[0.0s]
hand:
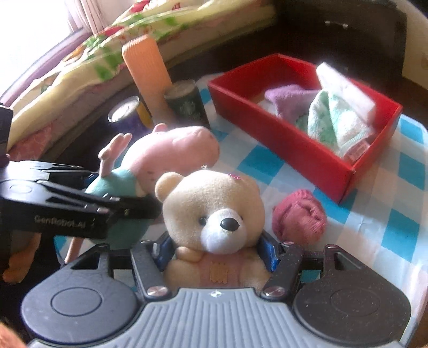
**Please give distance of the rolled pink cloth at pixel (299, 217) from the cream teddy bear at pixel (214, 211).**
99 millimetres

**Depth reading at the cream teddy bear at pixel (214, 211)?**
113 millimetres

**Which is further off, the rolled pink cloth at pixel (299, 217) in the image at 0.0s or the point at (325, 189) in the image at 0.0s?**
the point at (325, 189) in the image at 0.0s

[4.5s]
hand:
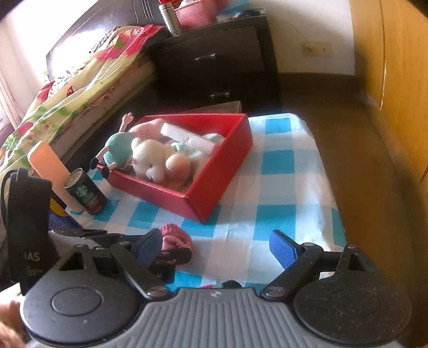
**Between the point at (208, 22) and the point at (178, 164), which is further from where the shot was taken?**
the point at (208, 22)

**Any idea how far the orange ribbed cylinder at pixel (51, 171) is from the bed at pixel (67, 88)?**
598 millimetres

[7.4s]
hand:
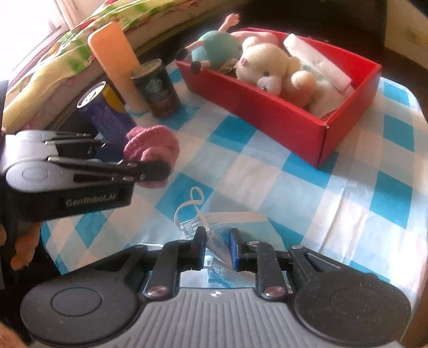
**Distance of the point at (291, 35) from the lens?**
189 millimetres

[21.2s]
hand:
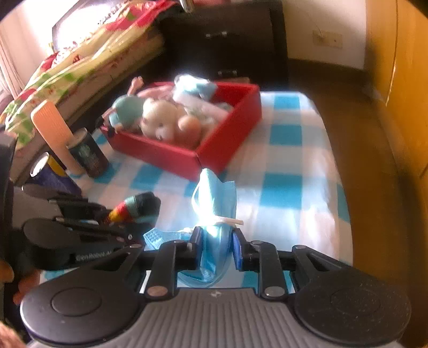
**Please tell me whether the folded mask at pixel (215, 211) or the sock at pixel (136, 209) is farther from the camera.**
the sock

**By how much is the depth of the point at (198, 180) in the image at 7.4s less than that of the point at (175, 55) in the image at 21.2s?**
552 millimetres

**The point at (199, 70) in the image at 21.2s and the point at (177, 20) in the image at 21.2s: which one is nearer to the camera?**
the point at (177, 20) in the image at 21.2s

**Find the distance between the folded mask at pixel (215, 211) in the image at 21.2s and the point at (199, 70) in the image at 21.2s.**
886 millimetres

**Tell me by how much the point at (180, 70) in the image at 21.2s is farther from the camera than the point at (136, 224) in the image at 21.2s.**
664 millimetres

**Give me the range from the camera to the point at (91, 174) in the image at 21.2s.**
352 millimetres

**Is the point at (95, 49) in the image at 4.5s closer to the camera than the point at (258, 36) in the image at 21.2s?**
no

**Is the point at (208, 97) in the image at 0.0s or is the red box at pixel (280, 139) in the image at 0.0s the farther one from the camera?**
the point at (208, 97) in the image at 0.0s

